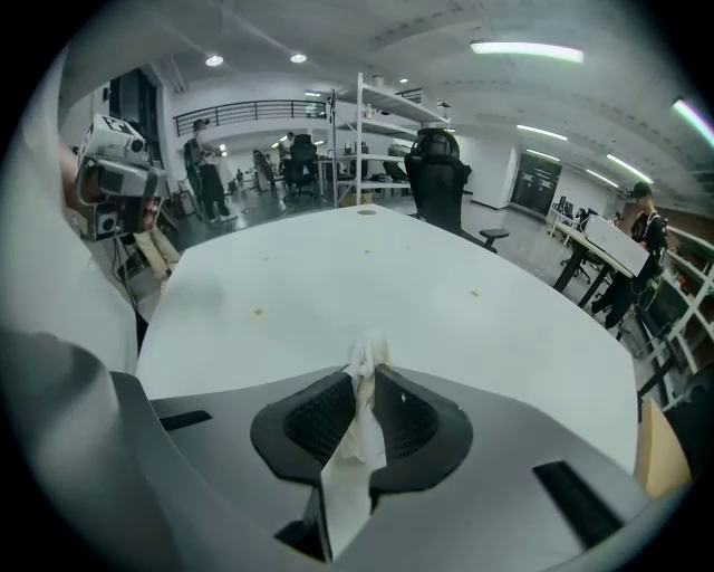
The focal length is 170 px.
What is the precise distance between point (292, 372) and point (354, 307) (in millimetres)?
91

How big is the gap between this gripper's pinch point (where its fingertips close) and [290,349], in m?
0.072

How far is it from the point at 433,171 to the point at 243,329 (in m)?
0.944

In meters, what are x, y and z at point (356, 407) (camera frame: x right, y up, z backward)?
(-0.006, -0.084, -0.100)

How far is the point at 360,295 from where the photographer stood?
0.663 ft

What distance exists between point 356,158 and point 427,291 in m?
2.095

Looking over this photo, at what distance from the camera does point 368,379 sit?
105mm

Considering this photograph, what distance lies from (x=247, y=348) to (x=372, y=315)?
0.431ft

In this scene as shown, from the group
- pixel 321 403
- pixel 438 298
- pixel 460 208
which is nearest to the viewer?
pixel 321 403

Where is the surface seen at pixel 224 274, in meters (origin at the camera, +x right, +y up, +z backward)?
(-0.233, 0.017, -0.231)

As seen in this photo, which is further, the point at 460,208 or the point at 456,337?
the point at 460,208

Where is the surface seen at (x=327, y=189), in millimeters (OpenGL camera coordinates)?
(-841, 2100, -3391)

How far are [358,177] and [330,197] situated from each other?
59.10 inches

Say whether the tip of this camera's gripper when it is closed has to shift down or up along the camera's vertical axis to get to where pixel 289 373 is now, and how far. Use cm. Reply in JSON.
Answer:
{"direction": "down", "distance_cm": 2.2}

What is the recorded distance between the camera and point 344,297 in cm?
19.8

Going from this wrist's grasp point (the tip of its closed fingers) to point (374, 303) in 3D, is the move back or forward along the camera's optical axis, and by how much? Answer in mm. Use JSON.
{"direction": "forward", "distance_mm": 86}

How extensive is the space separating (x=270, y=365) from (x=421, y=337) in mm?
141

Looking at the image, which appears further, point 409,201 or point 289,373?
point 409,201

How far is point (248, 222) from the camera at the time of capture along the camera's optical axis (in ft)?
6.946

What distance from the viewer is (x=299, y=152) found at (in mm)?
2297

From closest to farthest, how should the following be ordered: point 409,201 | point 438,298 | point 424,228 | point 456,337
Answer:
point 456,337
point 438,298
point 424,228
point 409,201

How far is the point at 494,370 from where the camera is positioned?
0.124 metres

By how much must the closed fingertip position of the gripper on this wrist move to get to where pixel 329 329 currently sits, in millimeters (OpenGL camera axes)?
(-29, 8, -56)

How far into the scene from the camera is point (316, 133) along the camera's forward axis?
451.1 centimetres

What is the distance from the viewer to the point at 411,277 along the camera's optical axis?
0.763ft

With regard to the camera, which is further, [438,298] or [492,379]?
[438,298]

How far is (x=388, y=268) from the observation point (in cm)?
24.8
